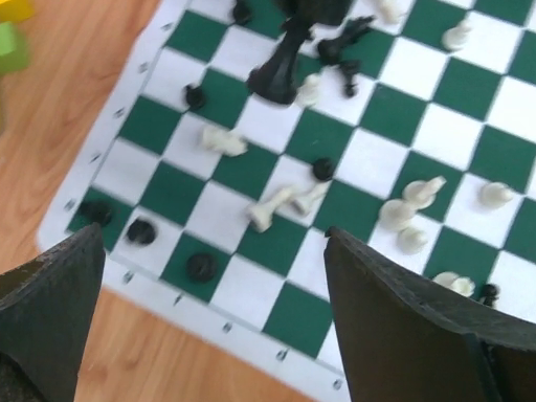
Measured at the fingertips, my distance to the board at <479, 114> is 0.23 m.
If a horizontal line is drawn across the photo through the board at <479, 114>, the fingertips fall below it.
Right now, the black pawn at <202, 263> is 0.14 m from the gripper tips.
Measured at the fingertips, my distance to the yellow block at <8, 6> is 0.28 m.
